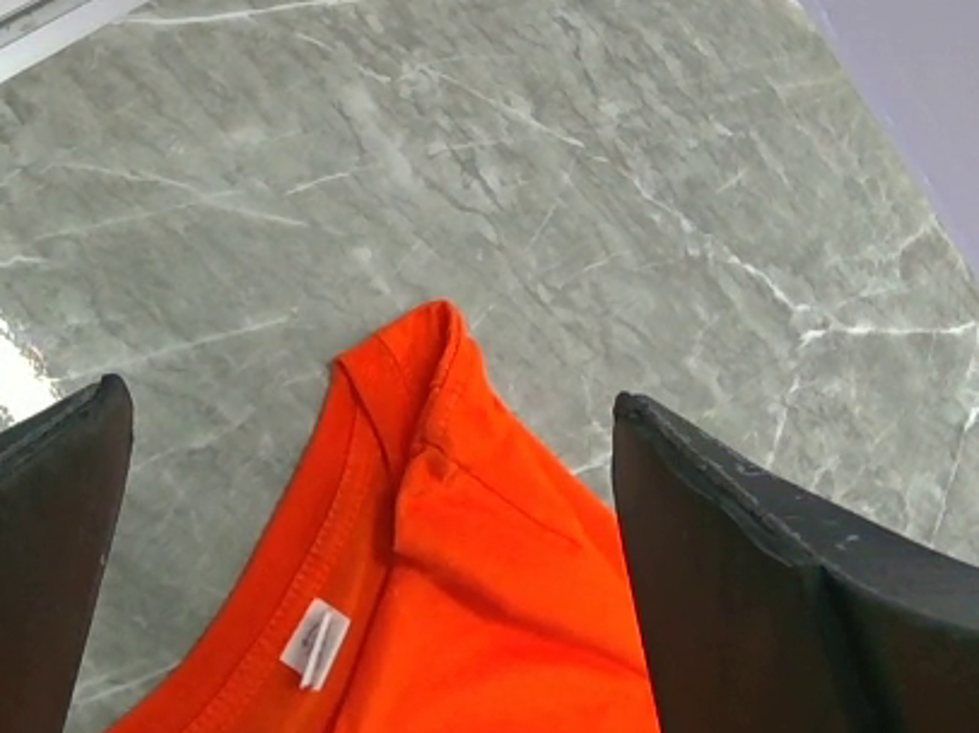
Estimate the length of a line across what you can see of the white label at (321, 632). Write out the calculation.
True size ≈ 2.5 cm
Endpoints: (300, 673), (333, 609)
Size in pixels = √((333 − 300)² + (673 − 609)²) = 72 px
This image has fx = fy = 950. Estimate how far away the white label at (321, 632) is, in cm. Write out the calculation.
Distance from the camera = focal length × true size / size in pixels = 950 × 2.5 / 72 = 33.0 cm
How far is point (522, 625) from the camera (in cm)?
37.8
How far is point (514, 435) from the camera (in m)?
0.38
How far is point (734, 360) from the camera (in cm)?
48.2
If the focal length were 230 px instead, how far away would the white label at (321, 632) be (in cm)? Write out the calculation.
Distance from the camera = focal length × true size / size in pixels = 230 × 2.5 / 72 = 8.0 cm
